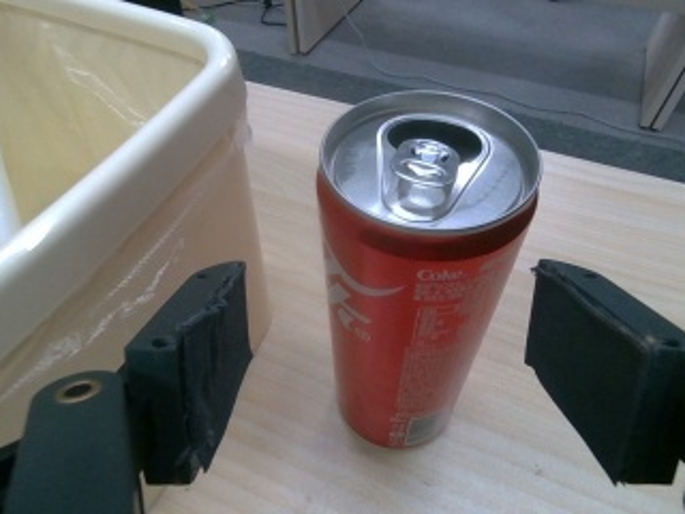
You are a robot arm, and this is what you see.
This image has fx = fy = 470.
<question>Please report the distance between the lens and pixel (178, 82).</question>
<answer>17.5 centimetres</answer>
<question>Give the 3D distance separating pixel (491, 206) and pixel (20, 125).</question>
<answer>23.5 centimetres</answer>
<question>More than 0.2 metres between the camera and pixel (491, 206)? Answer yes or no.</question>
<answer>no</answer>
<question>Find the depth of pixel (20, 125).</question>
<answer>22.9 centimetres</answer>
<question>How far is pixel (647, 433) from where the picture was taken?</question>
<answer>6.9 centimetres</answer>
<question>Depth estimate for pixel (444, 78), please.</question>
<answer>159.4 centimetres</answer>
